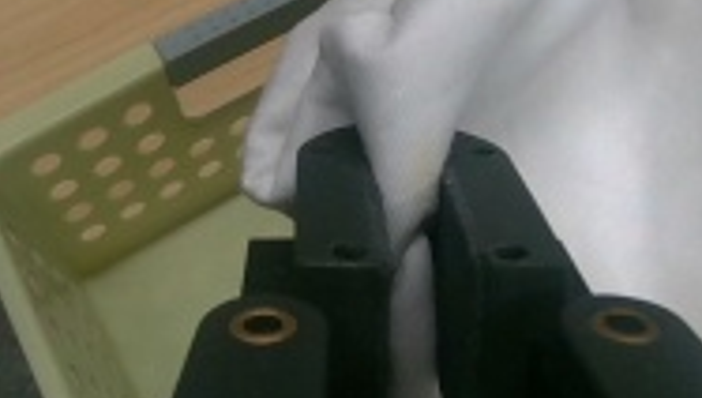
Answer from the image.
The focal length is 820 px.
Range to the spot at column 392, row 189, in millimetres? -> 94mm
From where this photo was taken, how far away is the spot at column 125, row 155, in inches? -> 9.8in
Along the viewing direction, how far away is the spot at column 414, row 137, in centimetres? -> 9.5cm
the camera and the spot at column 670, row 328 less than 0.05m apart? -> No
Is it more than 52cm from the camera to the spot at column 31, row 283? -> No
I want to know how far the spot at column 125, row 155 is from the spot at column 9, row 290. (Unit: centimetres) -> 6.3cm
